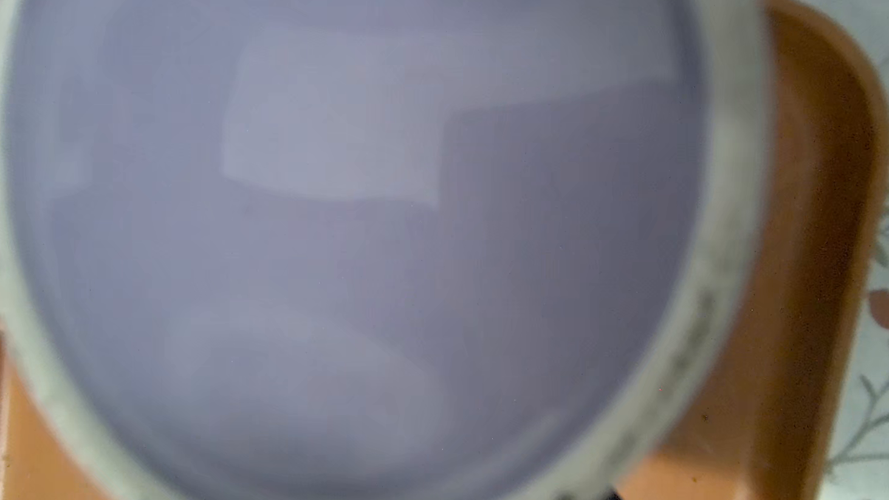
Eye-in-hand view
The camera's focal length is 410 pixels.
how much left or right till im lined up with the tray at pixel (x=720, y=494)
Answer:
Estimate: 73 mm right.
